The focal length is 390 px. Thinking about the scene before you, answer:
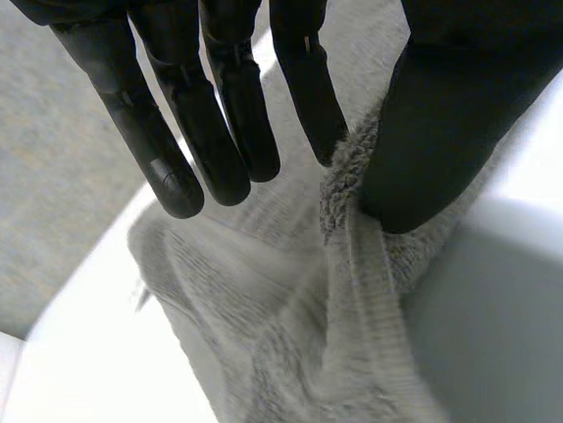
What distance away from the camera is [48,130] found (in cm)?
58.5

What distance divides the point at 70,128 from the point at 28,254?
0.211m

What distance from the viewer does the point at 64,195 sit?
2.016 feet

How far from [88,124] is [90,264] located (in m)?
0.220

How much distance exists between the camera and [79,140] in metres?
0.606

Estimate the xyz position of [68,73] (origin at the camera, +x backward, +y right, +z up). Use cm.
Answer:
(-57.9, -31.8, 20.6)

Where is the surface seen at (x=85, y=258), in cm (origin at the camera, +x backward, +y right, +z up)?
(-64.5, -32.6, -7.9)

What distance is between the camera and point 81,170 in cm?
61.6

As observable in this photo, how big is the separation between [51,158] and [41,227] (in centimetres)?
11.0

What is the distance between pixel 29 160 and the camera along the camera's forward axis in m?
0.584

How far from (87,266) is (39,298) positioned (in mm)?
110

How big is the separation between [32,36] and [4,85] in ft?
0.263

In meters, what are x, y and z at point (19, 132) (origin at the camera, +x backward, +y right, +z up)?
(-0.570, -0.385, 0.115)

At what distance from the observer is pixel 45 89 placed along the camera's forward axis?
22.49 inches

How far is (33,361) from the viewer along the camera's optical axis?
20.25 inches

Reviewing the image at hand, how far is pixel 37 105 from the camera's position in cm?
57.2

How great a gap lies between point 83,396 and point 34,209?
1.183 ft

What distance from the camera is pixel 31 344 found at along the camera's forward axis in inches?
22.51
